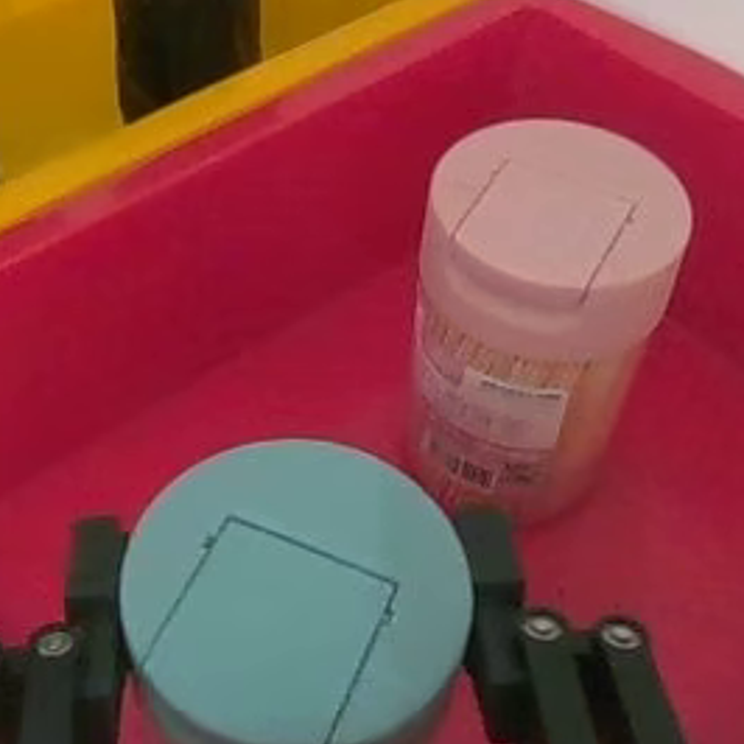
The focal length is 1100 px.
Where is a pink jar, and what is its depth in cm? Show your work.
Position in the image: (558, 230)
Opposite edges: (419, 296), (644, 343)
Apparent span = √((644 - 419)² + (343 - 296)²) = 230 px
True span ≈ 4.2 cm
Distance from the camera = focal length × true span / apparent span = 1100 × 4.2 / 230 = 20.1 cm
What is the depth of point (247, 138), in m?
0.244
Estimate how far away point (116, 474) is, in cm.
25.9
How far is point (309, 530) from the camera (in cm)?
15.2
